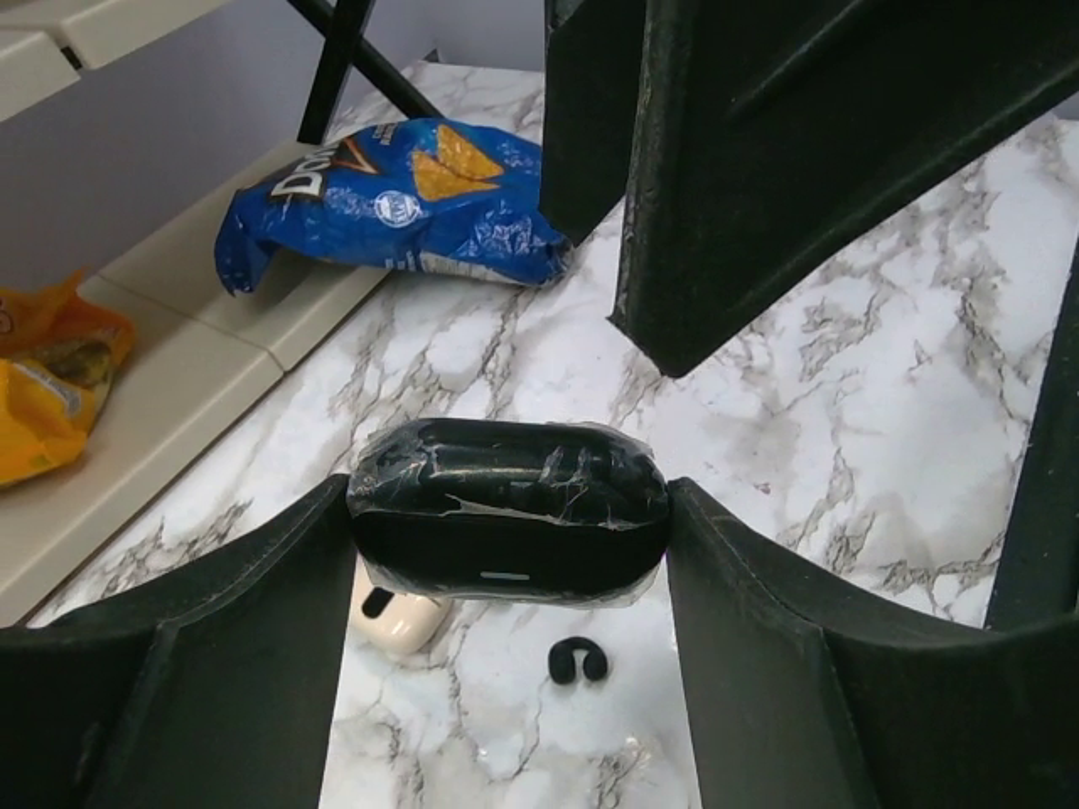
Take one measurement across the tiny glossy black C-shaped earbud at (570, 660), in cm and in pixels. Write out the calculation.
Physical size ≈ 2.7 cm
Edges: (548, 660), (607, 660)
Apparent size = 607 - 548 = 59 px
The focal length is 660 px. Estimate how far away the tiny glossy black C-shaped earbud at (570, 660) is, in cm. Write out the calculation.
Depth = focal length × physical size / apparent size = 660 × 2.7 / 59 = 30.2 cm
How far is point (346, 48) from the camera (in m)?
0.549
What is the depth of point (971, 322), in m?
0.393
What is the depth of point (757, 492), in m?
0.345
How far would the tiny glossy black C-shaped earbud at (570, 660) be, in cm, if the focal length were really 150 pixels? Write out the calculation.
Depth = focal length × physical size / apparent size = 150 × 2.7 / 59 = 6.9 cm
